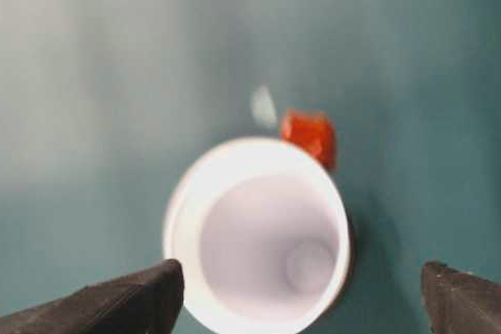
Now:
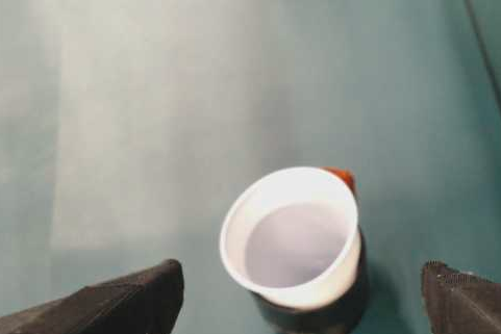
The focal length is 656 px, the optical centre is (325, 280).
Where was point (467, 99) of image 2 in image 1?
out of view
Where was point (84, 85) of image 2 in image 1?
out of view
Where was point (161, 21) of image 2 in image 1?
out of view
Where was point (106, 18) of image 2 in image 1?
out of view
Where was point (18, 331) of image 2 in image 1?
on the gripper
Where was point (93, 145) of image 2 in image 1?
out of view
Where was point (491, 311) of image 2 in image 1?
on the gripper
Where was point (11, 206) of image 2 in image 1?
out of view
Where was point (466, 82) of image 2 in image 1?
out of view
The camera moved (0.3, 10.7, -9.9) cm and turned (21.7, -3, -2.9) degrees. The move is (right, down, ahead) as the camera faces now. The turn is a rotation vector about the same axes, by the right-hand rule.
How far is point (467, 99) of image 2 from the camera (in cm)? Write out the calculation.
Match in image 1: out of view, so can't triangulate
Depth ≈ 49.0 cm
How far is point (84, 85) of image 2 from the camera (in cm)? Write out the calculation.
Match in image 1: out of view, so can't triangulate
Depth ≈ 54.2 cm
